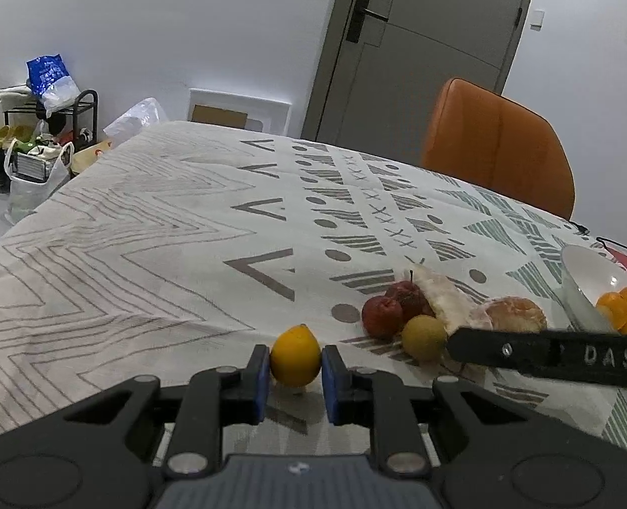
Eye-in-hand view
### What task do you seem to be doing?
I seem to be picking up or putting down a small yellow-orange fruit on the table.

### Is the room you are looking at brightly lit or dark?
Brightly lit

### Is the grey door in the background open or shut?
Shut

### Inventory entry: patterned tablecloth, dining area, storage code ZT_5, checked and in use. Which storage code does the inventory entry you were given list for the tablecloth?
ZT_5

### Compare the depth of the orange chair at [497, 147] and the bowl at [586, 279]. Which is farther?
orange chair

